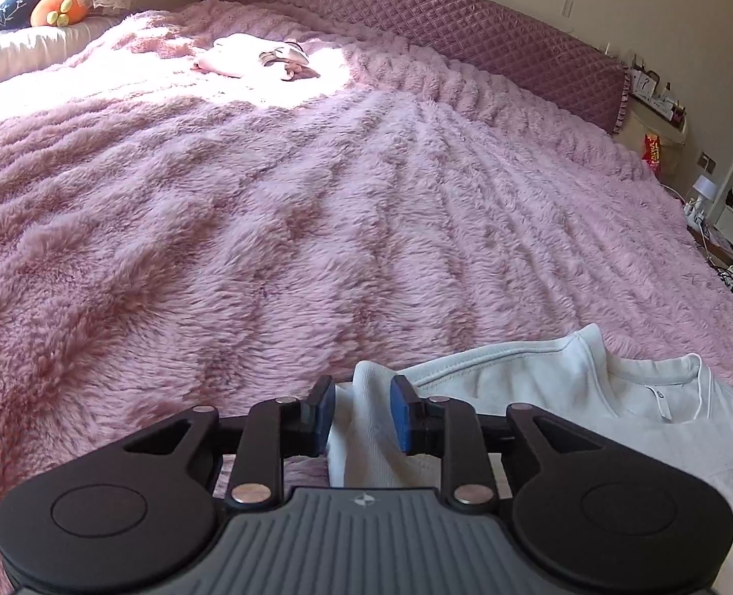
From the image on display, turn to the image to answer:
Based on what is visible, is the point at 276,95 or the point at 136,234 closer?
the point at 136,234

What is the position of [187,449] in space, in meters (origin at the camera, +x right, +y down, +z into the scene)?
(-0.039, 0.033, 0.071)

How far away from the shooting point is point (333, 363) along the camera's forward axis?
184 millimetres

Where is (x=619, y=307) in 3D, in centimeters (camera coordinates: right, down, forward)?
(26.7, 1.1, 33.6)

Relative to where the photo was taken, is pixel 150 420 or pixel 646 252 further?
pixel 646 252

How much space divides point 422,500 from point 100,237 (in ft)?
0.808

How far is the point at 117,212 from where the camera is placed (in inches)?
9.10

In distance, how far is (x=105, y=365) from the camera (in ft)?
0.462

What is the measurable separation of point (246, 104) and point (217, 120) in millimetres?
108

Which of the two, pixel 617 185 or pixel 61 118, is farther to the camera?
pixel 617 185

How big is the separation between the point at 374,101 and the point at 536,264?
25.17 inches

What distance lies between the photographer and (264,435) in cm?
8.2

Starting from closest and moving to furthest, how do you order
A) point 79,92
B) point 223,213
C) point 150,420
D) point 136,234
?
1. point 150,420
2. point 136,234
3. point 223,213
4. point 79,92

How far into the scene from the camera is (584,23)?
4.222ft

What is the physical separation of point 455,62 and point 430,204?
1.241 metres

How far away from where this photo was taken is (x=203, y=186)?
0.944 ft

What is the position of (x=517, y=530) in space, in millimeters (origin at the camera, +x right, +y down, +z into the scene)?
(25, 38, 50)

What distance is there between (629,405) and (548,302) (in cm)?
11.5

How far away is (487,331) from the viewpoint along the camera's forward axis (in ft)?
0.785

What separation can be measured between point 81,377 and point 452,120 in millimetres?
945

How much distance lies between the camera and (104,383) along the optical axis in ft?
0.437

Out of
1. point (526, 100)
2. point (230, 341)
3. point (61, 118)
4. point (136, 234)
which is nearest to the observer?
point (230, 341)

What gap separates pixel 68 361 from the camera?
0.432 ft
